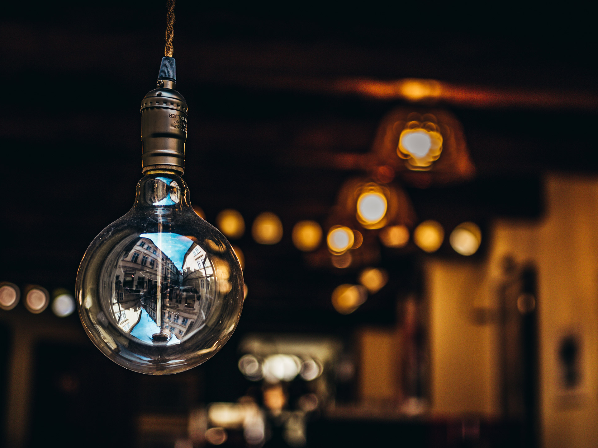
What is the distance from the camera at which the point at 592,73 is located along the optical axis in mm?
4281

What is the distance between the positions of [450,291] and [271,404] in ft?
31.0

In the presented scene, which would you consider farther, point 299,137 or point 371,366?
point 371,366

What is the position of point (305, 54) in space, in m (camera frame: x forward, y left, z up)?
(4.16, -0.03, 0.87)

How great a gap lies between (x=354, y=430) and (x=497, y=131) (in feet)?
11.2

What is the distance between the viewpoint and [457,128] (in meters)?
4.02

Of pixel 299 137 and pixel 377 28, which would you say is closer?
pixel 377 28

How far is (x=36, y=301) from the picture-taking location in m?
13.9

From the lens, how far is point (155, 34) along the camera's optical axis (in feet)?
13.4

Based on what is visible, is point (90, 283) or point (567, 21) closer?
point (90, 283)

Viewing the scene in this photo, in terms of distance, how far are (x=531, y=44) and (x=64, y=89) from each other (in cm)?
325

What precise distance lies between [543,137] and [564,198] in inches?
44.9

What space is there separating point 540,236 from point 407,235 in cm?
346

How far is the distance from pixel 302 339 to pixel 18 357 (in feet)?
32.1

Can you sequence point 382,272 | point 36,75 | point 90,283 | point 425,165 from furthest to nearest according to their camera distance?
point 382,272, point 36,75, point 425,165, point 90,283

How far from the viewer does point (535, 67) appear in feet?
13.8

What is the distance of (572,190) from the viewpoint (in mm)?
7017

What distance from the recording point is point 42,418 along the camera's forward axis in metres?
15.7

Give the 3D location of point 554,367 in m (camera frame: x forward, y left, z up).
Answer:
(7.59, -2.39, -1.34)

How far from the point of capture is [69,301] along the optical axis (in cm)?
1539

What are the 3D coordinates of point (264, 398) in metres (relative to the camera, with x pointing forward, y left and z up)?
(18.58, 0.79, -3.97)

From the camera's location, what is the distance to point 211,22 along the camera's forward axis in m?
4.09

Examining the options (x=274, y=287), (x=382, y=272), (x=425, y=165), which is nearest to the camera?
(x=425, y=165)
